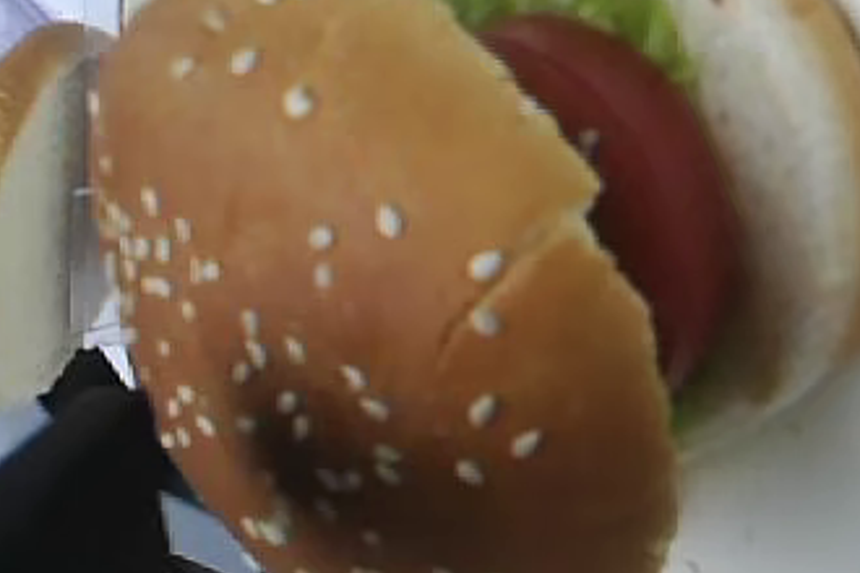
> Work out how far the bun at 397,371 is from the camera's viewpoint. A rough figure will do. Spell it out.
Eleven centimetres.
> how far is the bun at 397,371 off the gripper centerline, left or right? A rough figure will do. Spell it out.
Left one centimetre.
